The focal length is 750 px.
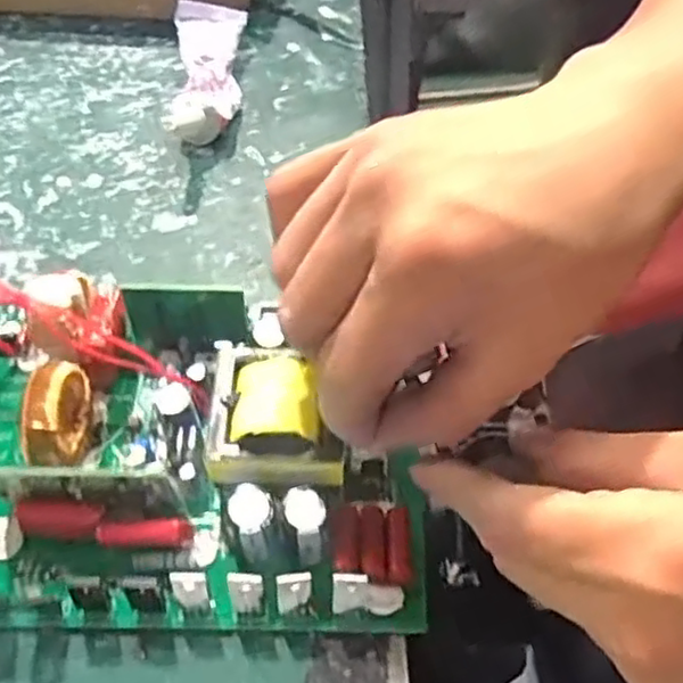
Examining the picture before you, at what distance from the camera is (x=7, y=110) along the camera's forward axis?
1.315 ft

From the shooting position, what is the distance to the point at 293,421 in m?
0.239

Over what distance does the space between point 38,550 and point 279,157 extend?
0.217 meters

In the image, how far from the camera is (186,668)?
23.0 cm

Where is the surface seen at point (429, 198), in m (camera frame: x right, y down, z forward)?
(0.022, -0.035, 0.184)

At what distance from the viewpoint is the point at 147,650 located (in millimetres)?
234

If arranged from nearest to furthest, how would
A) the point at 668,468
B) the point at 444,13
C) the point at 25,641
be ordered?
the point at 668,468
the point at 25,641
the point at 444,13

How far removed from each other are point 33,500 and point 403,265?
145mm

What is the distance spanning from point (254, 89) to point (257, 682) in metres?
0.299

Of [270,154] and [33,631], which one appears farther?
[270,154]

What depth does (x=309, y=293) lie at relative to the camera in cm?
20.7

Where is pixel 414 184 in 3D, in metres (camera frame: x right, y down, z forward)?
(0.018, -0.039, 0.186)

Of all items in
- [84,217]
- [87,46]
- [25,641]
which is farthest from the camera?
[87,46]

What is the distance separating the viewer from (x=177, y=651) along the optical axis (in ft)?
0.767

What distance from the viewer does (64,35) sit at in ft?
1.450

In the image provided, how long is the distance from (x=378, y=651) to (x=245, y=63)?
1.047 ft

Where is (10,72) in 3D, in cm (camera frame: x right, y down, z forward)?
(-18.4, -15.0, 42.2)

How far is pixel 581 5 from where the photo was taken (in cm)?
51.9

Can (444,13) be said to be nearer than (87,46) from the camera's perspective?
No

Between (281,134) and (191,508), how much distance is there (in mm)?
206

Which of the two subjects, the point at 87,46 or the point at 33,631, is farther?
the point at 87,46

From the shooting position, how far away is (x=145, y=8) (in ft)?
1.447

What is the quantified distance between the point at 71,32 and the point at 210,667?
370 mm
